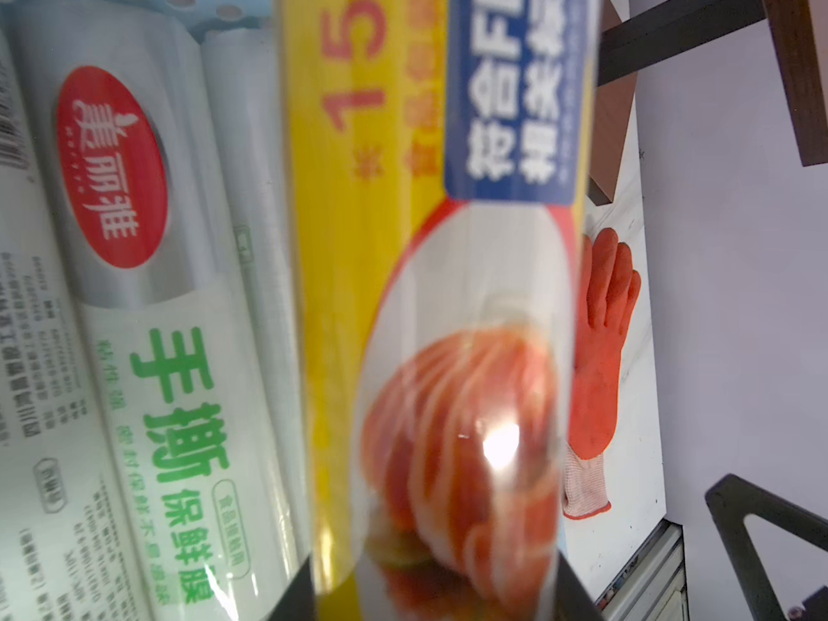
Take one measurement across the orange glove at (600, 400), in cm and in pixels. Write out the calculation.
Actual span ≈ 23.5 cm
Edges: (591, 516), (614, 230)
Span in pixels = √((614 - 591)² + (516 - 230)²) = 287 px
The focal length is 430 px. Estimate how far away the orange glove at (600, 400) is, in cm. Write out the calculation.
Depth = focal length × actual span / span in pixels = 430 × 23.5 / 287 = 35.2 cm
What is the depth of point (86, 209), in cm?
12.2
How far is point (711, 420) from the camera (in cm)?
47.1
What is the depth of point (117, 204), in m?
0.12
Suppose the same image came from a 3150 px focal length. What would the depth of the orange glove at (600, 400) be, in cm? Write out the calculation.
Depth = focal length × actual span / span in pixels = 3150 × 23.5 / 287 = 257.9 cm
